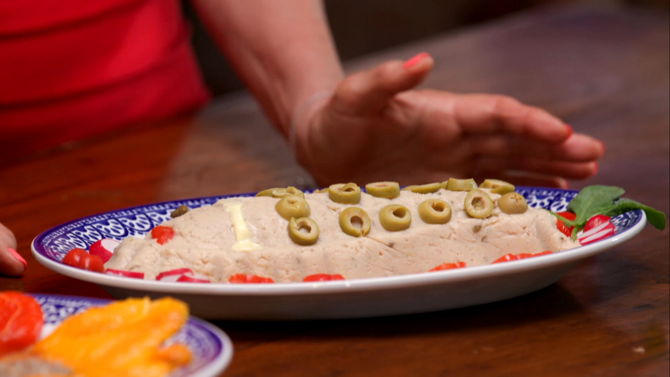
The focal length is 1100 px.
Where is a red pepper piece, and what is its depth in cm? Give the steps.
Position in the image: (519, 256)
Edges: (493, 261), (551, 251)
Apparent size = sqrt((551 - 493)**2 + (261 - 251)**2) = 59 px
Real size ~ 3.4 cm
Distance from the camera = focal length * real size / apparent size = 1100 * 3.4 / 59 = 63.4 cm
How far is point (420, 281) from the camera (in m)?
0.59
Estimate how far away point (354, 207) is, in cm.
66.3
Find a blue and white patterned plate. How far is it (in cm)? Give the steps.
Position in the image: (332, 290)
Edges: (37, 257), (628, 239)
Apparent size = sqrt((628 - 37)**2 + (257 - 239)**2) = 591 px
Real size ~ 32.6 cm
Distance from the camera = focal length * real size / apparent size = 1100 * 32.6 / 591 = 60.7 cm
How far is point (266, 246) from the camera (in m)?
0.64
